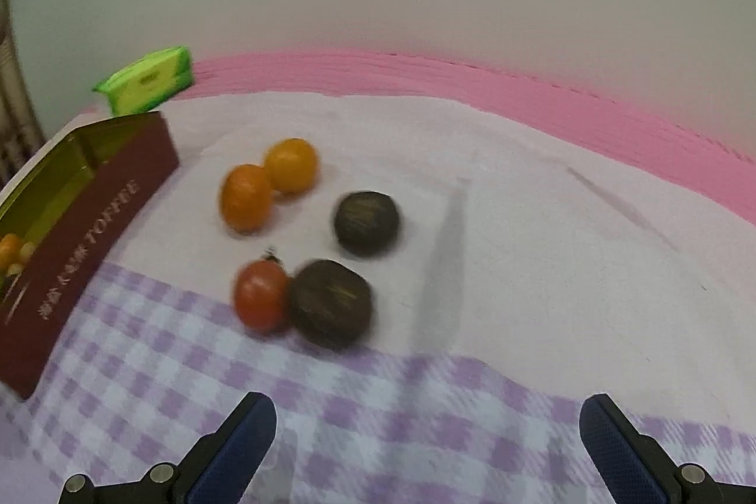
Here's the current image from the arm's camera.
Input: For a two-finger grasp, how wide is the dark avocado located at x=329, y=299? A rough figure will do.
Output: 0.04 m
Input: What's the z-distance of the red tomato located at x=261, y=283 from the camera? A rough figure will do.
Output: 0.14 m
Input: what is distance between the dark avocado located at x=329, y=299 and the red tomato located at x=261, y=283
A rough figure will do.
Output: 0.03 m
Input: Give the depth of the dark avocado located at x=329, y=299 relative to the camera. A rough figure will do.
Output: 0.14 m
